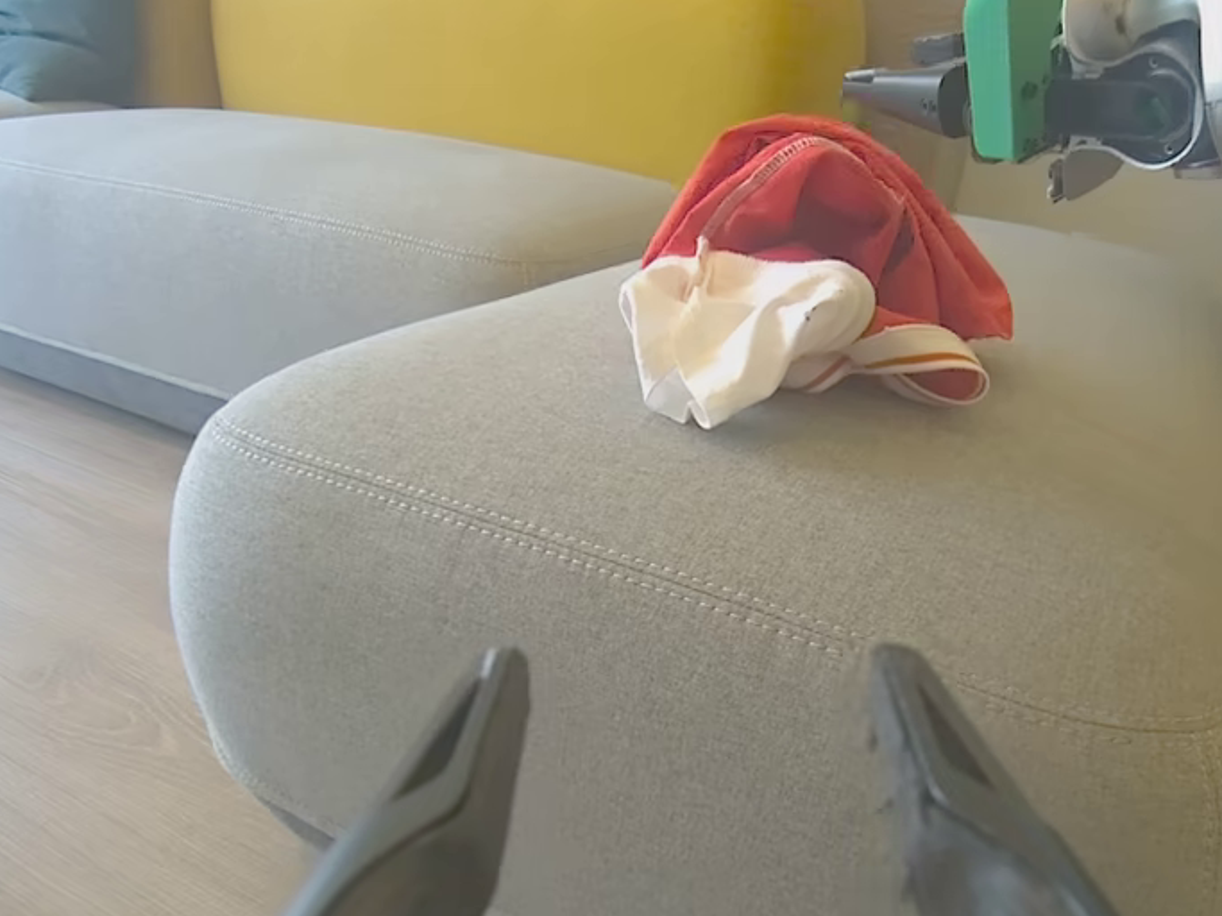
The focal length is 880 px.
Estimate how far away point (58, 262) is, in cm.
104.1
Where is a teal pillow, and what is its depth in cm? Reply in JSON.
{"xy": [40, 42], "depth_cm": 143.2}
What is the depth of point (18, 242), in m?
1.058
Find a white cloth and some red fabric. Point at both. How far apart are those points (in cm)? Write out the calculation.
White cloth: at (748, 322), depth ~ 40.8 cm
Red fabric: at (804, 194), depth ~ 44.2 cm
Offset across the image ~ 8.0 cm
Depth offset = 44.2 - 40.8 = 3.4 cm
Straight-line distance = sqrt(offset across the image**2 + depth offset**2) = sqrt(8.0**2 + 3.4**2) = 8.7 cm
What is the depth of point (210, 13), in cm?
146.9
